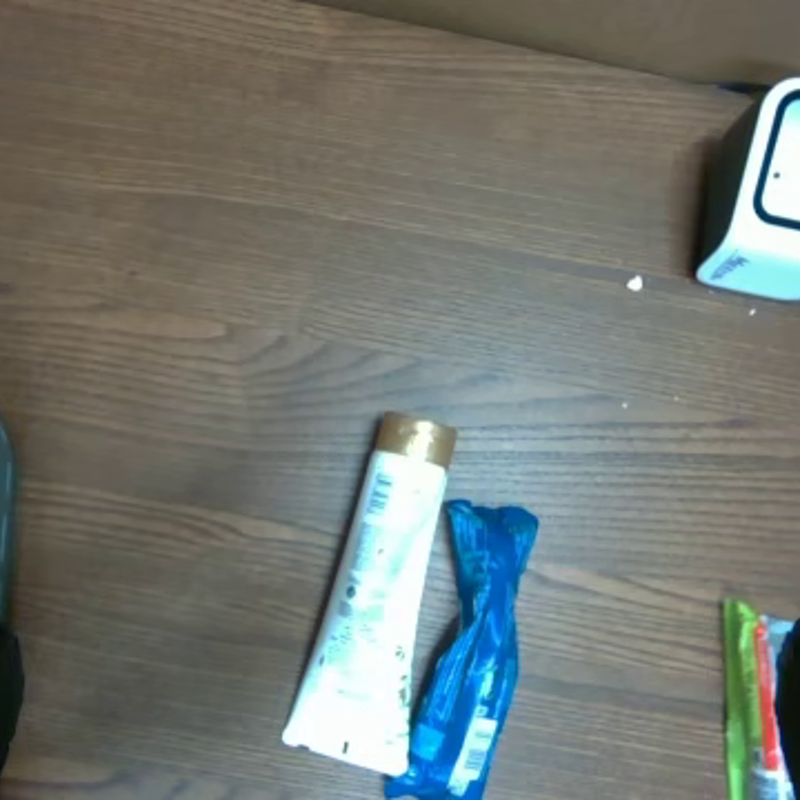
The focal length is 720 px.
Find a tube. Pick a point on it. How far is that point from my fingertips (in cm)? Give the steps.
Where the fingertips would meet: at (380, 658), depth: about 9.5 cm
Tube: at (347, 723), depth: about 43.3 cm
Ahead = object depth - fingertip depth = 43.3 - 9.5 = 33.8 cm
Right of the fingertips: about -2.3 cm
Down from the fingertips: about 15.9 cm
Distance = sqrt(ahead^2 + right^2 + down^2) = sqrt(33.8^2 + (-2.3)^2 + 15.9^2) = 37.4 cm
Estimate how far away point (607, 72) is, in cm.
54.5
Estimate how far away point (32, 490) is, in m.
0.460
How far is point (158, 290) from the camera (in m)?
0.489
